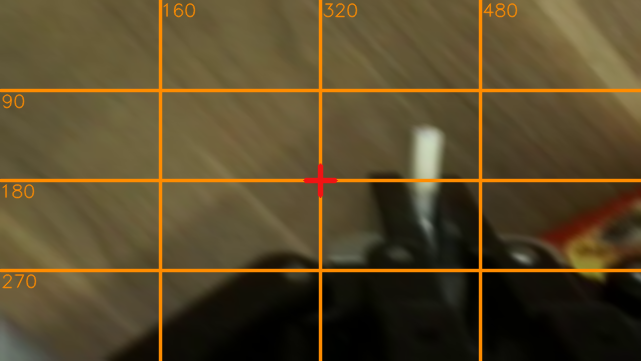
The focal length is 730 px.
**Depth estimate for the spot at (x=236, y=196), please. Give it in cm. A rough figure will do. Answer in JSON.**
{"value_cm": 35}

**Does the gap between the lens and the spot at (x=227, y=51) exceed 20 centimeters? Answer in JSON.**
{"value": true}

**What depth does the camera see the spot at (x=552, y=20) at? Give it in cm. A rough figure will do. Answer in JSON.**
{"value_cm": 29}

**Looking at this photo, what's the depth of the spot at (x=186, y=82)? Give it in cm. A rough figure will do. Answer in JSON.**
{"value_cm": 32}

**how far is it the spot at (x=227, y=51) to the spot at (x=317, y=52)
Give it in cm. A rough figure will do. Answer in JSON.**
{"value_cm": 4}

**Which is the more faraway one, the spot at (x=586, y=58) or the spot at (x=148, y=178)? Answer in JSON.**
{"value": "spot at (x=148, y=178)"}

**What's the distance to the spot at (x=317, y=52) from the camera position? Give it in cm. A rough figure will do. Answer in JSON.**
{"value_cm": 31}

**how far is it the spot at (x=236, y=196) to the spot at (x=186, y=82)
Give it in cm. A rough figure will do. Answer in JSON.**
{"value_cm": 6}

